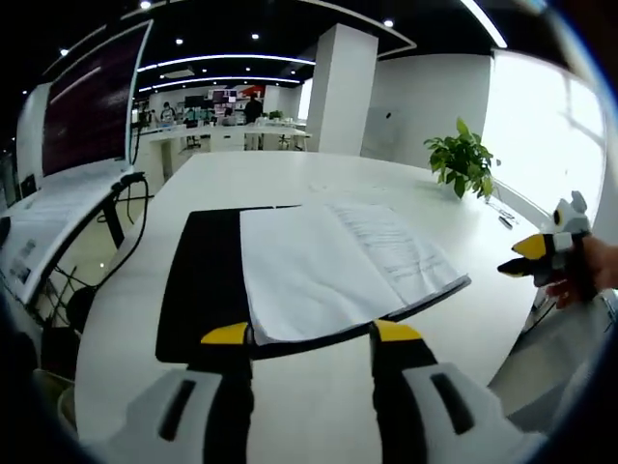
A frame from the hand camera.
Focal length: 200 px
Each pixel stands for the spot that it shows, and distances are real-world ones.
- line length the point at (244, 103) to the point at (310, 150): 8.7ft.
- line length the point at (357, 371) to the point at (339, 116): 9.9ft.
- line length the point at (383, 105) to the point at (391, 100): 0.7ft.
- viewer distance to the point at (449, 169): 2.4ft.
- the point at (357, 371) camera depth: 0.5ft.
